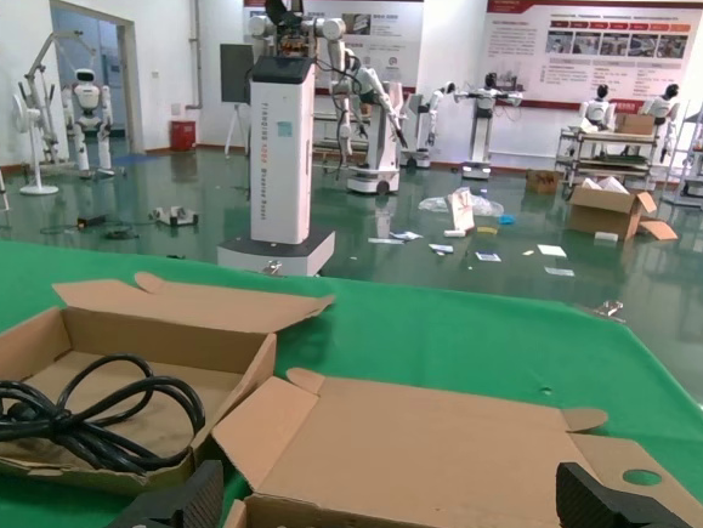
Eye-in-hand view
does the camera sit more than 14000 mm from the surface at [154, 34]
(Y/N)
N.
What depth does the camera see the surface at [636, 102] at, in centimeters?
Roughly 621.5 cm.
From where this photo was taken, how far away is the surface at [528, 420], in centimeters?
It's about 44.2 cm away.
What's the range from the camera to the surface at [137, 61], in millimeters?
6274 mm.
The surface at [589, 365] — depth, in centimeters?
Depth: 56.7 cm.
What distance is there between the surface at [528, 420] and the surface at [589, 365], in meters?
0.175 m
